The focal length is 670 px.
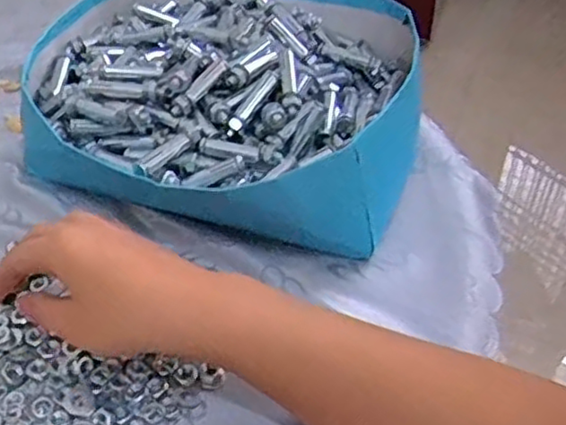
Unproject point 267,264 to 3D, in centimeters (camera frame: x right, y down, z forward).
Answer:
(-1.0, 3.4, 44.8)

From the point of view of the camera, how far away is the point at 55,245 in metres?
0.348

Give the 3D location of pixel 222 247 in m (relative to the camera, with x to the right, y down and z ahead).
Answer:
(-0.042, 0.024, 0.460)

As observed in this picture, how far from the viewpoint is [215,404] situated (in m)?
0.384

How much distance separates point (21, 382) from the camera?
1.272ft

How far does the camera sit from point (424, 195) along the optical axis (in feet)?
1.681

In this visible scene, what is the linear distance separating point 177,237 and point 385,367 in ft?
0.642

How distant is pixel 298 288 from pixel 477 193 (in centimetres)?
17.6

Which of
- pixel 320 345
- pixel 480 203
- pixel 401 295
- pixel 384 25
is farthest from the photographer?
pixel 384 25

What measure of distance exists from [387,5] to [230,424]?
1.152ft

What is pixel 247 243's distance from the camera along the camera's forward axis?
18.06 inches

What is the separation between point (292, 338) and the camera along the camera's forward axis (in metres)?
0.327

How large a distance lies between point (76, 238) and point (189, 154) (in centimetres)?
11.1

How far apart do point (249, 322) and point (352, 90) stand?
24.3 cm

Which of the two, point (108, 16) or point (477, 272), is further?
point (108, 16)

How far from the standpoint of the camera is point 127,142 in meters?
0.446

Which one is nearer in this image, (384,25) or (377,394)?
(377,394)

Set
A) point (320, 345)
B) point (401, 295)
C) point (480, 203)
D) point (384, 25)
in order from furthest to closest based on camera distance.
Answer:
point (384, 25) → point (480, 203) → point (401, 295) → point (320, 345)

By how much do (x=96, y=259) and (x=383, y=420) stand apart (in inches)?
6.44

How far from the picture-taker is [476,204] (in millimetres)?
509

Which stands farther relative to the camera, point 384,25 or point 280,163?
point 384,25

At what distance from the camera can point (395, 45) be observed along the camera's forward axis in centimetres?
57.0

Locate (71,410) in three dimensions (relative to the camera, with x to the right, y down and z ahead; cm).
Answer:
(-12.0, 11.1, 37.6)
